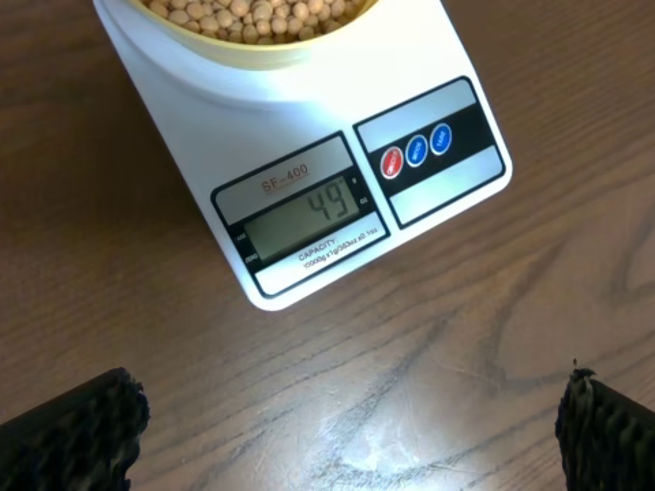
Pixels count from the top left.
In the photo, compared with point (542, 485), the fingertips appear higher.
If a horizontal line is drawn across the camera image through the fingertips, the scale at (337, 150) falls above it.
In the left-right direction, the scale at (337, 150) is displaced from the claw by 9 mm to the left.
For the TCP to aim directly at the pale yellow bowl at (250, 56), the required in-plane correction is 40 mm to the left and 63 mm up.
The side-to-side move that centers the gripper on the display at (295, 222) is 28 mm to the left.
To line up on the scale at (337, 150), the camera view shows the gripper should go up.
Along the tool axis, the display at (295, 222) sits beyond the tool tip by 117 mm.
